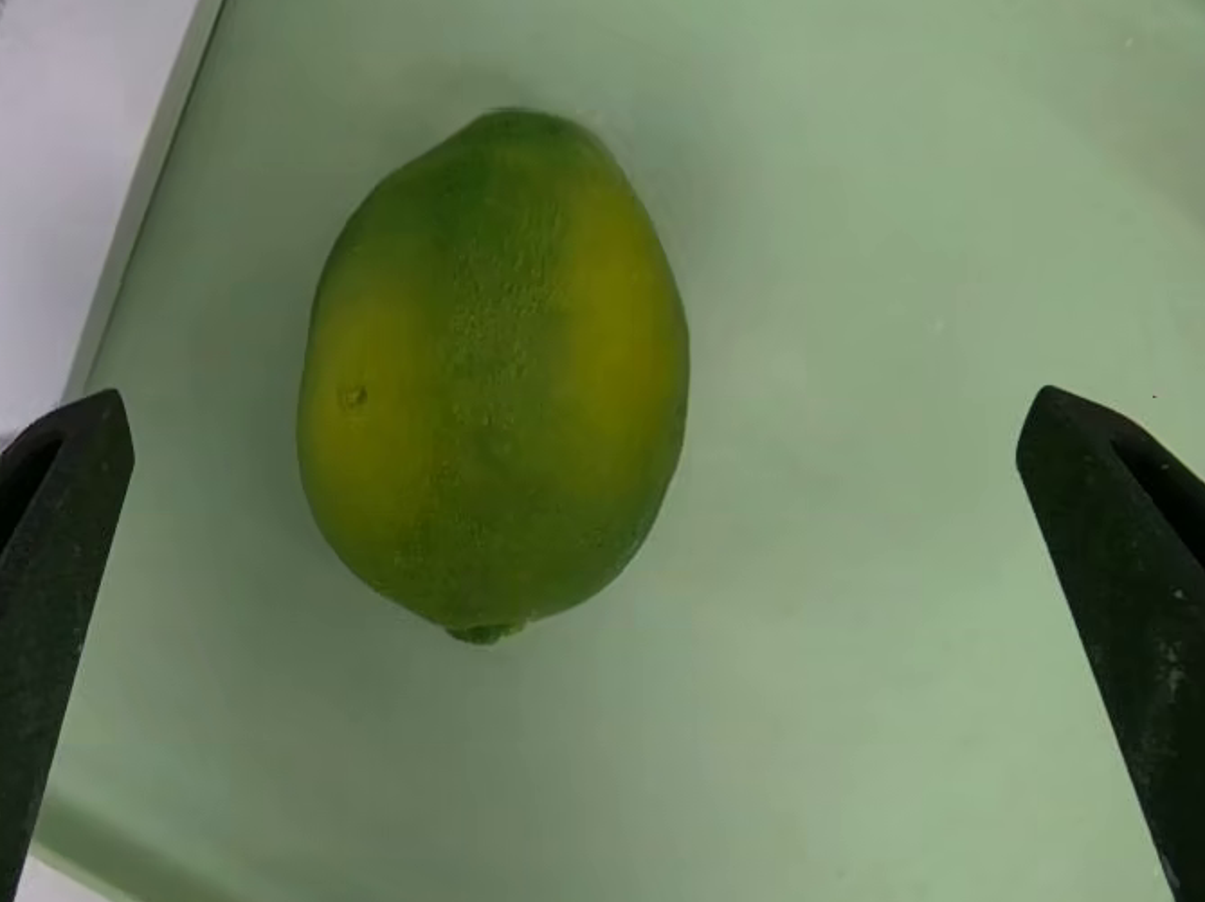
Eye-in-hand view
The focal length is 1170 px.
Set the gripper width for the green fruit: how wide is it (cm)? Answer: 5.9cm
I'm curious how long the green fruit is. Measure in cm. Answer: 8.3cm
